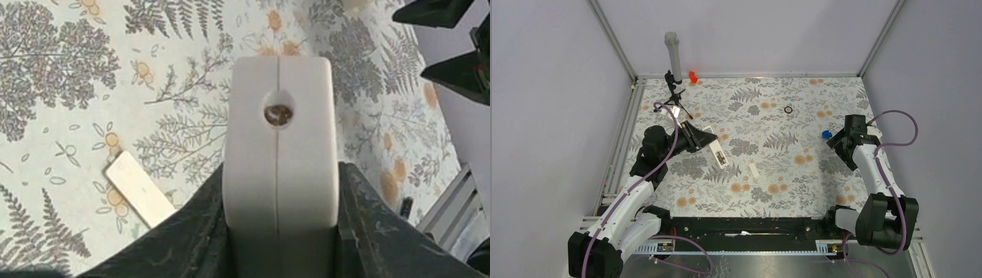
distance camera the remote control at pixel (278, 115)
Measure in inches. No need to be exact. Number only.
4
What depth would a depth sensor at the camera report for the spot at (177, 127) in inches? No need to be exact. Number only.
17
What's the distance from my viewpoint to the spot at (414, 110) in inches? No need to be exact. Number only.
30
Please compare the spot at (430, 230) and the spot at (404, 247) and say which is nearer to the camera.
spot at (404, 247)
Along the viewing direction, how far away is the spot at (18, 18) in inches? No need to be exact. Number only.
14
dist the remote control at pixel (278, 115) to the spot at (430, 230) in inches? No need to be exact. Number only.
26
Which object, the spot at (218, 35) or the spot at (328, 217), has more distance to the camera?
spot at (218, 35)
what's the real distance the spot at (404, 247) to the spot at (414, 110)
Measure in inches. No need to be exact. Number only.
28
